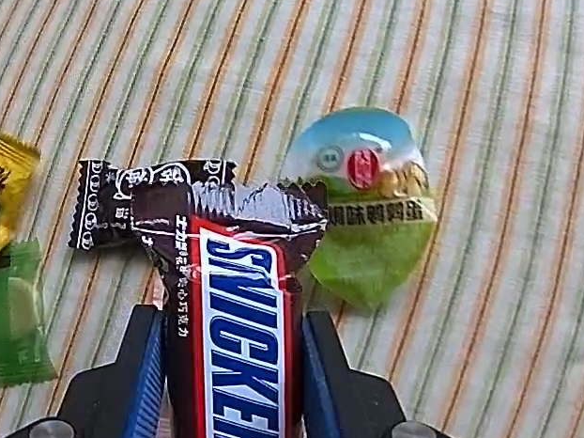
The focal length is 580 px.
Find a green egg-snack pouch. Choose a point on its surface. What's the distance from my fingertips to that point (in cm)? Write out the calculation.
Where the fingertips would meet: at (229, 335), depth: about 12.9 cm
Green egg-snack pouch: at (362, 156), depth: about 13.4 cm
Forward = object depth - fingertip depth = 13.4 - 12.9 = 0.5 cm
Right of the fingertips: about 3.2 cm
Down from the fingertips: about -4.1 cm
Total distance = sqrt(forward^2 + right^2 + down^2) = sqrt(0.5^2 + 3.2^2 + (-4.1)^2) = 5.2 cm
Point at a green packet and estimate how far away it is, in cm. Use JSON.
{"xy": [13, 291], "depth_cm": 17.2}
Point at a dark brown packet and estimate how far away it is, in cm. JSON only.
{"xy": [232, 249], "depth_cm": 11.1}
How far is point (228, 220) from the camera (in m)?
0.114
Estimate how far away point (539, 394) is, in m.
0.126
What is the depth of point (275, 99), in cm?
16.8
